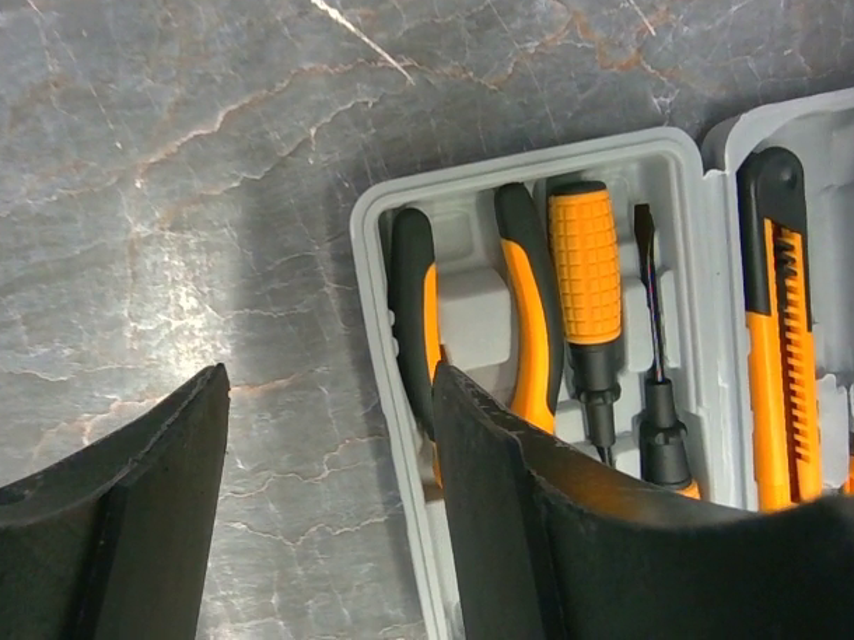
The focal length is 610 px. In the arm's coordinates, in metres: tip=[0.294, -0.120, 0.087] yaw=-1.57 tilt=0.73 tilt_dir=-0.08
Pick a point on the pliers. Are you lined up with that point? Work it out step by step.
Pliers: pixel (532, 283)
Going straight down, the gripper lands at: (316, 324)
Gap right in the picture ≈ 0.072 m
Gap up in the picture ≈ 0.018 m
Picture right, in the arm's axes = (cos(yaw), sin(yaw)) = (cos(-1.57), sin(-1.57)) = (0.001, -1.000)
Picture up, in the arm's axes = (-sin(yaw), cos(yaw)) = (1.000, 0.001)
Move = gap right × picture right + gap up × picture up = 0.072 × (0.001, -1.000) + 0.018 × (1.000, 0.001) = (0.018, -0.072) m
Goal = tip + move = (0.294, -0.120) + (0.018, -0.072) = (0.312, -0.192) m
Length of the move = √(0.018² + (-0.072)²) = 0.074 m
Lined up (within 0.02 m)? 0.074 ≥ 0.02, so no
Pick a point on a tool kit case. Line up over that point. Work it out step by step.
Tool kit case: pixel (668, 174)
Going straight down, the gripper lands at: (316, 324)
Gap right in the picture ≈ 0.119 m
Gap up in the picture ≈ 0.054 m
Picture right, in the arm's axes = (cos(yaw), sin(yaw)) = (cos(-1.57), sin(-1.57)) = (0.001, -1.000)
Picture up, in the arm's axes = (-sin(yaw), cos(yaw)) = (1.000, 0.001)
Move = gap right × picture right + gap up × picture up = 0.119 × (0.001, -1.000) + 0.054 × (1.000, 0.001) = (0.054, -0.119) m
Goal = tip + move = (0.294, -0.120) + (0.054, -0.119) = (0.348, -0.239) m
Length of the move = √(0.054² + (-0.119)²) = 0.131 m
Lined up before the move (within 0.02 m)? 0.131 ≥ 0.02, so no
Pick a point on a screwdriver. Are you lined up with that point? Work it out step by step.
Screwdriver: pixel (583, 230)
Going straight down, the gripper lands at: (316, 324)
Gap right in the picture ≈ 0.089 m
Gap up in the picture ≈ 0.036 m
Picture right, in the arm's axes = (cos(yaw), sin(yaw)) = (cos(-1.57), sin(-1.57)) = (0.001, -1.000)
Picture up, in the arm's axes = (-sin(yaw), cos(yaw)) = (1.000, 0.001)
Move = gap right × picture right + gap up × picture up = 0.089 × (0.001, -1.000) + 0.036 × (1.000, 0.001) = (0.036, -0.089) m
Goal = tip + move = (0.294, -0.120) + (0.036, -0.089) = (0.330, -0.209) m
Length of the move = √(0.036² + (-0.089)²) = 0.096 m
Lined up (within 0.02 m)? 0.096 ≥ 0.02, so no
